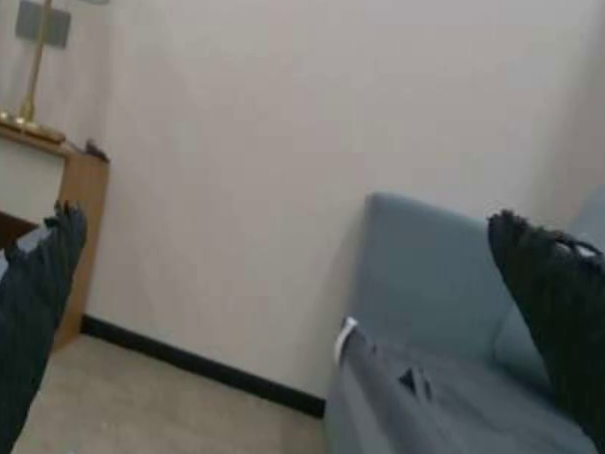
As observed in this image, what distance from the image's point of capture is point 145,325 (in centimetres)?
155.8

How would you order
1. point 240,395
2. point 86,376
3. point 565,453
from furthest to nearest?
point 240,395, point 86,376, point 565,453

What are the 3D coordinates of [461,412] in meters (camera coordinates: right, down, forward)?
(0.230, 0.205, 0.746)

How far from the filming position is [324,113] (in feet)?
5.232

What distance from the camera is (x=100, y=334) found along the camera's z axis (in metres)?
1.543

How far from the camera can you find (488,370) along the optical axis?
120.9 centimetres

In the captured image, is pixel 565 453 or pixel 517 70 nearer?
pixel 565 453

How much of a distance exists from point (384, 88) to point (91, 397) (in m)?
1.118

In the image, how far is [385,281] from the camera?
1.472 m

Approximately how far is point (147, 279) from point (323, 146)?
66.4 centimetres

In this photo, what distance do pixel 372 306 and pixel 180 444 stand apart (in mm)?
631

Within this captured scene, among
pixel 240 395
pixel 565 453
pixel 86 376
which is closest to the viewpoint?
pixel 565 453

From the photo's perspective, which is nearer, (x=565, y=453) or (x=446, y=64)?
(x=565, y=453)

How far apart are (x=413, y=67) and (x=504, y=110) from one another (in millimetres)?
305

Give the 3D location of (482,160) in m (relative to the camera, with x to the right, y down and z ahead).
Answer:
(0.563, -0.158, 1.617)

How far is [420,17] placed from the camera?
63.23 inches

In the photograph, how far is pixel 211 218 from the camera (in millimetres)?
1579

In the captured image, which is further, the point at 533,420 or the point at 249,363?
the point at 249,363

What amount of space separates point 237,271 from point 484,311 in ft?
2.432

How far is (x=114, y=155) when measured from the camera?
156.7 cm

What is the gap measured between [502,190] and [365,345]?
796mm

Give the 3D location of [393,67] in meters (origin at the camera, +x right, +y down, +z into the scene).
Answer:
(0.286, -0.386, 1.603)

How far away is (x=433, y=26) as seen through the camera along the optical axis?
1.609 metres
